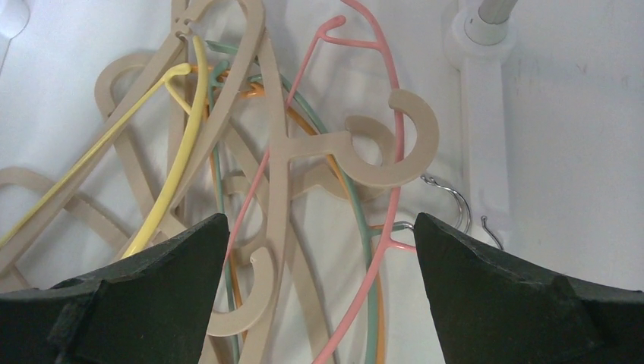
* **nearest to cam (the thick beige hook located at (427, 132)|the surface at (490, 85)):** the thick beige hook located at (427, 132)
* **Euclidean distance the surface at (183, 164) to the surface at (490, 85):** 267 millimetres
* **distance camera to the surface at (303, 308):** 262 millimetres
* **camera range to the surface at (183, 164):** 264 millimetres
